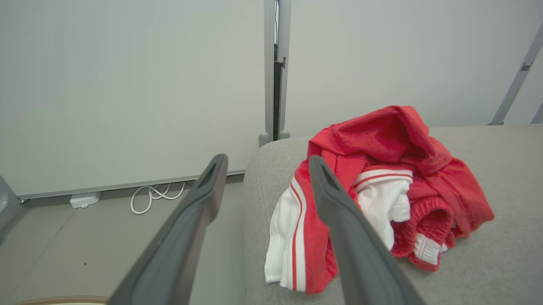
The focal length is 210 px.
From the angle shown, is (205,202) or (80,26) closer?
(205,202)

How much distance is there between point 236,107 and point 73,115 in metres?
0.502

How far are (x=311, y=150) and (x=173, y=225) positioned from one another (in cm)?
22.2

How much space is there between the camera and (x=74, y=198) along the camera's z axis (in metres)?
0.768

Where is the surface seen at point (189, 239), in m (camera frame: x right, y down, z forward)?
(-0.026, 0.029, 0.066)

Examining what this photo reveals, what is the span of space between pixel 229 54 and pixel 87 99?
17.57 inches

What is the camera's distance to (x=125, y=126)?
665 millimetres

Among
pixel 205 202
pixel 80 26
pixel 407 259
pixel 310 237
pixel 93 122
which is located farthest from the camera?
pixel 93 122

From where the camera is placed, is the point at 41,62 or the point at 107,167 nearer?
the point at 41,62

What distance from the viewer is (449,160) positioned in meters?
0.214

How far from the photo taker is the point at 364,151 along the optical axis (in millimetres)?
236

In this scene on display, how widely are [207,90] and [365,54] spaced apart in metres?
0.542

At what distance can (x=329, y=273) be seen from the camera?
211 mm

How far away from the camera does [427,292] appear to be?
19.4 centimetres

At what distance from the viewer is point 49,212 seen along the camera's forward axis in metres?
0.746

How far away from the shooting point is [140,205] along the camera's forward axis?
78.3 cm

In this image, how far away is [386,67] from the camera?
2.395 ft

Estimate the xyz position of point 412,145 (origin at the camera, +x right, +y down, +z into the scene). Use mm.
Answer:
(154, -5, 219)

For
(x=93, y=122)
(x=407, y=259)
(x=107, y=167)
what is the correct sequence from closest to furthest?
(x=407, y=259), (x=93, y=122), (x=107, y=167)

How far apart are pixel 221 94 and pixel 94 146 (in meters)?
0.463

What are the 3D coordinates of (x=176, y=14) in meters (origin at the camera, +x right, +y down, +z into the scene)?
(-0.248, -0.364, 0.543)

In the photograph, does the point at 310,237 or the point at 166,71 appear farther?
the point at 166,71

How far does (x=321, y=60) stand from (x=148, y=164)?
0.707 meters
